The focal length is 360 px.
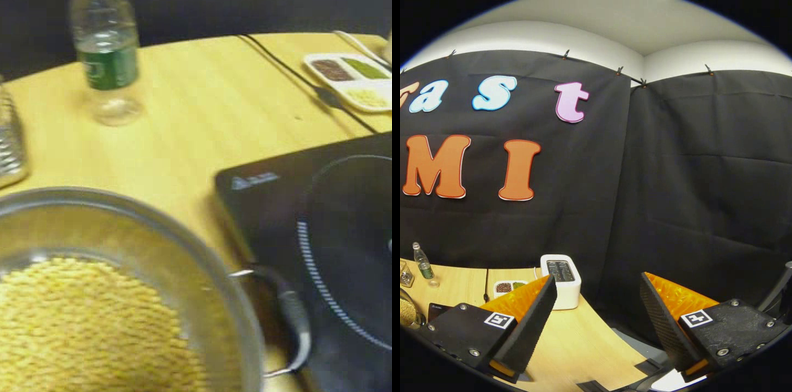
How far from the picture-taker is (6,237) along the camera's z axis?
25.3cm

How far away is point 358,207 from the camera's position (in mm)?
278

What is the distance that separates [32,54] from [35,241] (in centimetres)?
42.9

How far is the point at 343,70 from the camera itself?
19.35 inches

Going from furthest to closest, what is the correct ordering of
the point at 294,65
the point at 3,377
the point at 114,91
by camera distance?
1. the point at 294,65
2. the point at 114,91
3. the point at 3,377

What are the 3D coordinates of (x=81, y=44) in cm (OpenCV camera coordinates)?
(-11.0, -18.0, 32.1)

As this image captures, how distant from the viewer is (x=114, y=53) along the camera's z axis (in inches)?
12.85

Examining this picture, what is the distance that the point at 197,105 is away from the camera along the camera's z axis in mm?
439

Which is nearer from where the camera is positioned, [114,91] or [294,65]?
[114,91]

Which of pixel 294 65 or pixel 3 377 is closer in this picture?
pixel 3 377

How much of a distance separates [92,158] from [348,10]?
2.191 feet

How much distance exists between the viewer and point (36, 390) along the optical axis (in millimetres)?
200

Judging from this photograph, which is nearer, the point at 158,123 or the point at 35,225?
the point at 35,225

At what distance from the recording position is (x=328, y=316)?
216mm

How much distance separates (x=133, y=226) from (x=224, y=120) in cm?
23.1

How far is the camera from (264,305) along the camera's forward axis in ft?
0.829

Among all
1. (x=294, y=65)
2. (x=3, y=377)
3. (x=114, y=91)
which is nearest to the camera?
(x=3, y=377)

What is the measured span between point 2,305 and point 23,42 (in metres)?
0.481

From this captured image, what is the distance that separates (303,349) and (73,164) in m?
0.302

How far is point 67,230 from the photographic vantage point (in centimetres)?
26.2

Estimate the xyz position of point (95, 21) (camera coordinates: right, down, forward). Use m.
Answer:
(-0.089, -0.196, 0.297)

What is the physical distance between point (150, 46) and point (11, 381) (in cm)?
60.4

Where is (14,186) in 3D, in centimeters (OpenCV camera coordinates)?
(-19.1, -1.7, 34.2)
